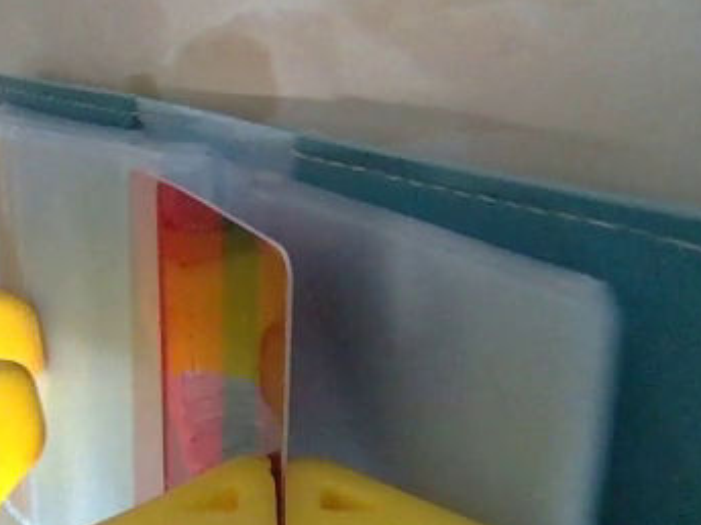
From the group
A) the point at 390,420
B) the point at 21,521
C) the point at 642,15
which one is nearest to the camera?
the point at 642,15

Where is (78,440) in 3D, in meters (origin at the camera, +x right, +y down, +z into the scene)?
(-0.054, 0.035, 0.157)

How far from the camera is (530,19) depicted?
0.083 meters

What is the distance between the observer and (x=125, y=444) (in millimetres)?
143

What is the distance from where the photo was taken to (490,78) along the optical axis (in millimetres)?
87

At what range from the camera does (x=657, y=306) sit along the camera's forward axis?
0.078 meters

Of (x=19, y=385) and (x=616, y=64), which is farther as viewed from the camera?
(x=19, y=385)

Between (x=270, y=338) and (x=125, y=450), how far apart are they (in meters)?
0.052

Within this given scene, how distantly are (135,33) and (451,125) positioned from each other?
2.68 inches

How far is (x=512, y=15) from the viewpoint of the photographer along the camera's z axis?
3.31 inches

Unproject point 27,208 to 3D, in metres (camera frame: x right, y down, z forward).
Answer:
(-0.065, -0.011, 0.155)

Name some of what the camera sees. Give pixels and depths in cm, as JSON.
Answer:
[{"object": "red credit card", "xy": [227, 314], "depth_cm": 11.5}]

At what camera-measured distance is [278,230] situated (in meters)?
0.110

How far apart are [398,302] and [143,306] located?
54mm

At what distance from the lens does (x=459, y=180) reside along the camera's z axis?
0.092 meters

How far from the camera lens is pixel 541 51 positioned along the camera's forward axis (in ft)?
0.271

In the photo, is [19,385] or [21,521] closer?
[19,385]

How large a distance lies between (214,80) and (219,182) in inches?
0.64
